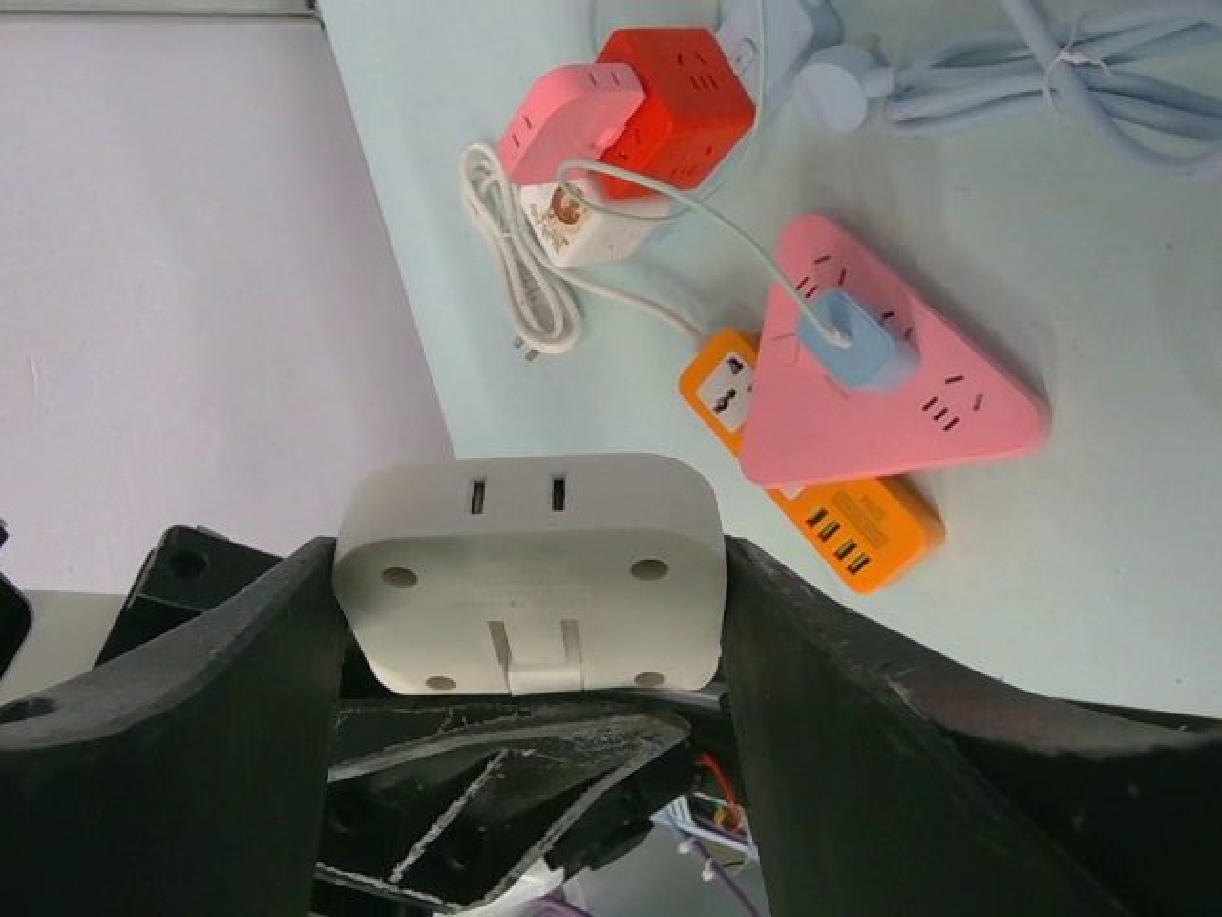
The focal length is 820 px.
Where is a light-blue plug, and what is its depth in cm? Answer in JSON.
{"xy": [873, 363], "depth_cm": 33.4}
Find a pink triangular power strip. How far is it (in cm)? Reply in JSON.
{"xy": [963, 415], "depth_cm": 35.1}
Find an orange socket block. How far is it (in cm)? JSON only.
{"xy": [686, 125], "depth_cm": 38.0}
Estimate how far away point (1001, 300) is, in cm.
35.9
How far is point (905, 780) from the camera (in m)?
0.072
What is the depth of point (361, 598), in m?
0.134
